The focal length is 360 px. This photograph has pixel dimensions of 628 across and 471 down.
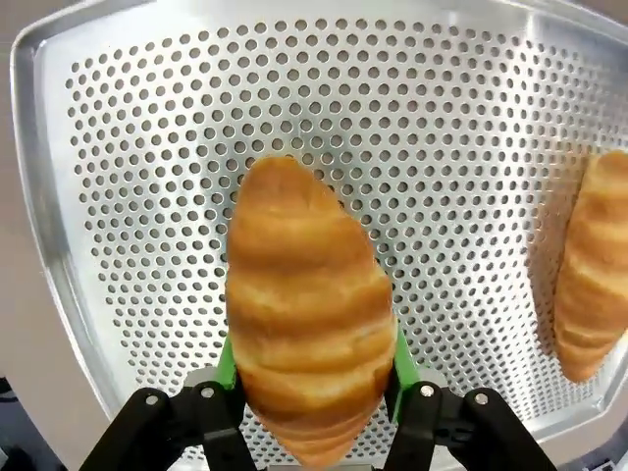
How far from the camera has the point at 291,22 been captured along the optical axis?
12.2 centimetres

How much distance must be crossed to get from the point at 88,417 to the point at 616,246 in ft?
1.130

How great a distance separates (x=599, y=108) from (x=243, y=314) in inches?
7.88

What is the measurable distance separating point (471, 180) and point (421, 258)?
44mm

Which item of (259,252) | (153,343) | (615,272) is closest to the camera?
(259,252)

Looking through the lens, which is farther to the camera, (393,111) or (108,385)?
(108,385)

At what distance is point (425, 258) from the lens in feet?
0.539

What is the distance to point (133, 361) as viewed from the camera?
0.179m

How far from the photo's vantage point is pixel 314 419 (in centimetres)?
10.5

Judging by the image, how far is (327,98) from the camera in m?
0.134

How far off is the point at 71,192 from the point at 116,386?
12.2 cm

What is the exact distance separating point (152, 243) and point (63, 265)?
0.193 feet

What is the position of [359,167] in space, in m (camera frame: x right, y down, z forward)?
(0.019, -0.031, 0.146)

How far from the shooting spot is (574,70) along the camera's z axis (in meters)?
0.129

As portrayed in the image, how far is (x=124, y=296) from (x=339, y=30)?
160 mm

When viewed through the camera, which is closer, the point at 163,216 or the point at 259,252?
the point at 259,252

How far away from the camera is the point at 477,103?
13.6 centimetres

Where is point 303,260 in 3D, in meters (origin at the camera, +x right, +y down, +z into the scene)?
(-0.003, 0.005, 0.102)

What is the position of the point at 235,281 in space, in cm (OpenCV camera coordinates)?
(-2.5, 1.2, 10.9)

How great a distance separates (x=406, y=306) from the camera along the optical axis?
0.570 ft

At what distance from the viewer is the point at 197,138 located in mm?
138

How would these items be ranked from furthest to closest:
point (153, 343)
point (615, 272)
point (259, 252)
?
point (153, 343) > point (615, 272) > point (259, 252)

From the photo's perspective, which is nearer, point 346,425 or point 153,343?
point 346,425
